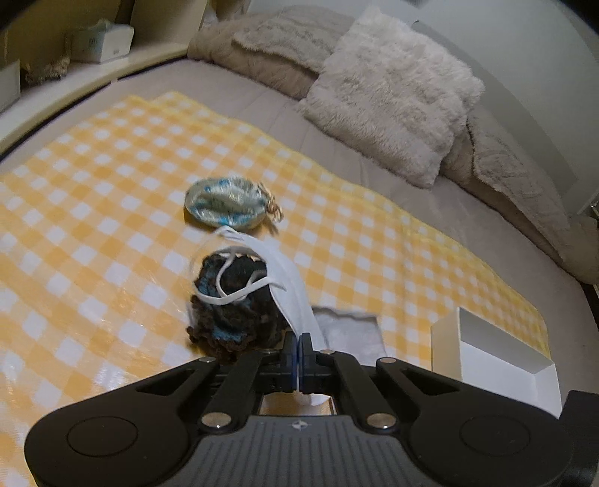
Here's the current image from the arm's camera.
How far is the bed at x=261, y=97 from the yellow-checked cloth at x=94, y=194? Tell me briefly.

The distance is about 46.0 cm.

How far is the spot at x=160, y=366 from the spot at x=298, y=265? Tell me briefly.

The distance is about 17.9 cm.

How far is the spot at x=116, y=135 from the spot at x=474, y=352? Tell me briefly.

The distance is about 57.4 cm.

How far is the spot at x=473, y=112 from the spot at x=189, y=219? Tell me briefly.

The distance is about 99.2 cm.

